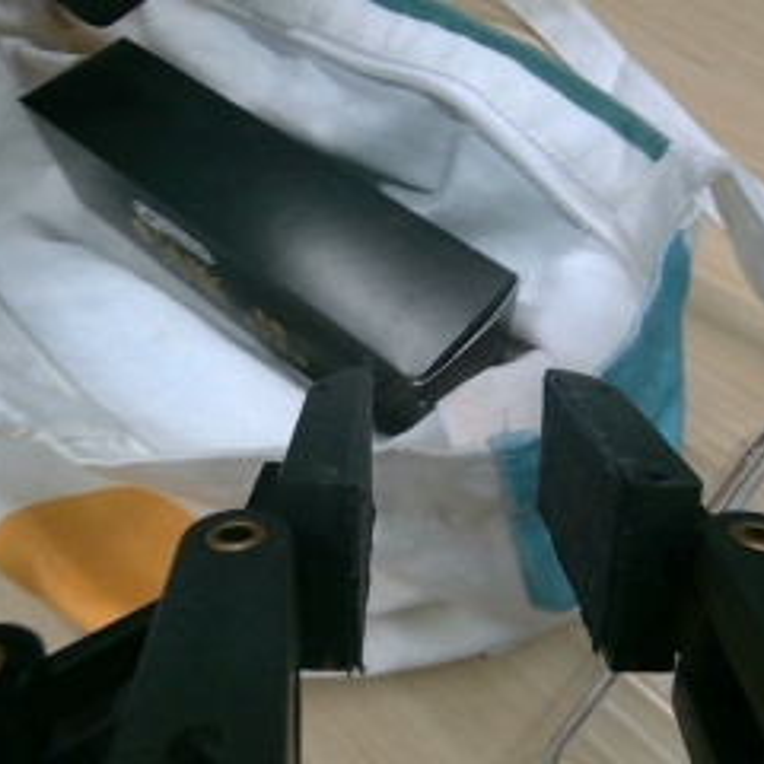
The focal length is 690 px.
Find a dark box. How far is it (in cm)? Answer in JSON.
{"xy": [332, 272], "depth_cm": 20.5}
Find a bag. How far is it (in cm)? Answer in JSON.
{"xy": [36, 383], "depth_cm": 19.7}
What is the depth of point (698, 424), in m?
0.244
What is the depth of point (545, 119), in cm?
21.9
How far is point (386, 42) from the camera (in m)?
0.246
